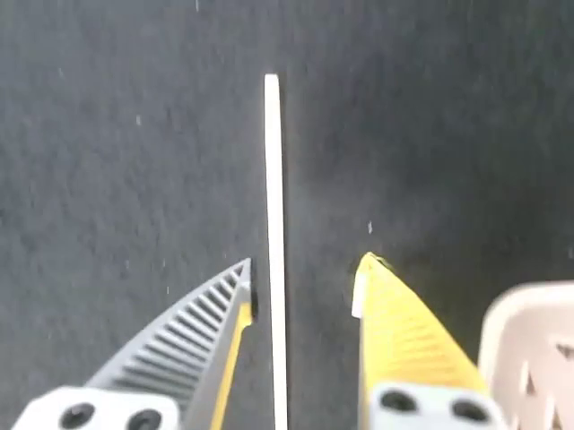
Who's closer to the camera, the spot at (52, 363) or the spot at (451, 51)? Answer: The spot at (451, 51)
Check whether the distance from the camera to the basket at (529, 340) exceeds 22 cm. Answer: No
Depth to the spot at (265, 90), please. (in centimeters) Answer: About 14.4 cm
